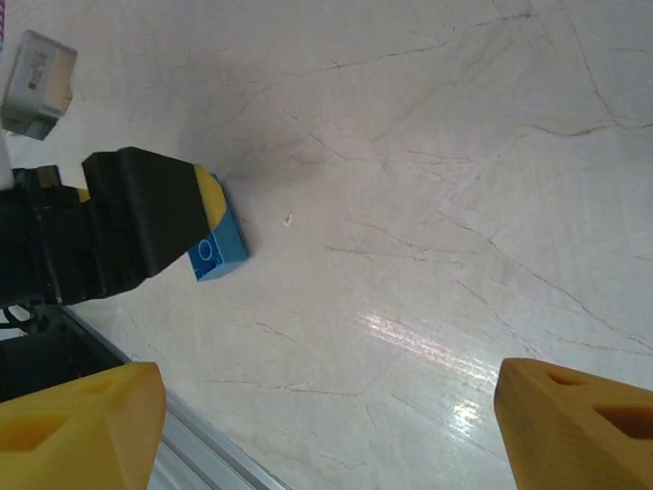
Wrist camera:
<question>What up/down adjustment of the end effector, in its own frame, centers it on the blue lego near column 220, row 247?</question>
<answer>6.8 cm down.</answer>
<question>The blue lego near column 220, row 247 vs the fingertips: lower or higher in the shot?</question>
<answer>Higher.</answer>
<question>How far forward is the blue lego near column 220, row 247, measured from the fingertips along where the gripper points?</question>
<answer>17.2 cm forward.</answer>
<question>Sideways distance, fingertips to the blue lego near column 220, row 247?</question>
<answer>6.4 cm left.</answer>
